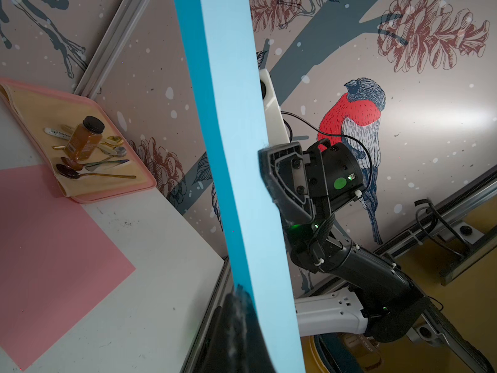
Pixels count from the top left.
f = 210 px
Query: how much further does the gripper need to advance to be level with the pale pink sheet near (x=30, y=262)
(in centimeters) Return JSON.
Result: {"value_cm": 18}
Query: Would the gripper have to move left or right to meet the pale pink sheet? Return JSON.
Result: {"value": "left"}
